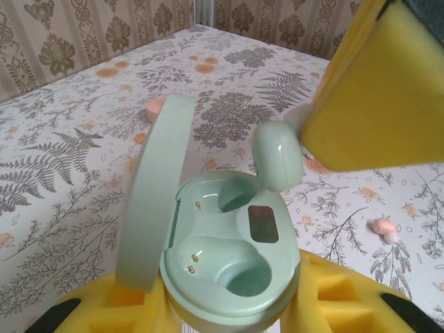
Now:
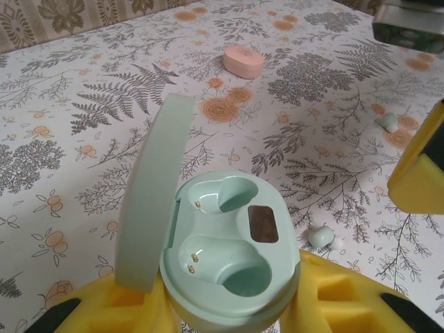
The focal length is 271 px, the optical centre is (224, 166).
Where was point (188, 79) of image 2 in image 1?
[113, 139]
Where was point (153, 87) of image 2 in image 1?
[76, 153]
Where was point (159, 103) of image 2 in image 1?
[84, 170]
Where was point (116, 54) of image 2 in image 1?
[34, 124]
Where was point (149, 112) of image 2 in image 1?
[73, 183]
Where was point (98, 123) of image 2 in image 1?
[16, 206]
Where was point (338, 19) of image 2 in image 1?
[255, 54]
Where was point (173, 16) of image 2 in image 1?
[95, 74]
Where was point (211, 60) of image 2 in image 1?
[135, 114]
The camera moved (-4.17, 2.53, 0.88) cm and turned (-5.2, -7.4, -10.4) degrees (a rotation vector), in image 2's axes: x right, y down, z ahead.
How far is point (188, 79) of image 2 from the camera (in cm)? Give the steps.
In image 1: (113, 139)
Lens distortion: small
Without the rotation = (113, 139) rotated by (5.2, 7.4, 10.4) degrees = (159, 100)
Parallax in x = 159 - 188 = -29 px
Pixels from centre = 159 - 224 = -65 px
Depth = (focal length × move right - pixels from centre × move ahead) / parallax = (271 × (-4.17) - (-65) × 0.88) / (-29) = (-1130.07 - (-57.2)) / (-29) = -1072.87 / (-29) = 37.0 cm
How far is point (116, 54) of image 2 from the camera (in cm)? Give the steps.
In image 1: (34, 124)
Lens distortion: small
Without the rotation = (34, 124) rotated by (5.2, 7.4, 10.4) degrees = (90, 74)
Parallax in x = 90 - 116 = -26 px
Pixels from centre = 90 - 224 = -134 px
Depth = (focal length × move right - pixels from centre × move ahead) / parallax = (271 × (-4.17) - (-134) × 0.88) / (-26) = (-1130.07 - (-117.92)) / (-26) = -1012.15 / (-26) = 38.9 cm
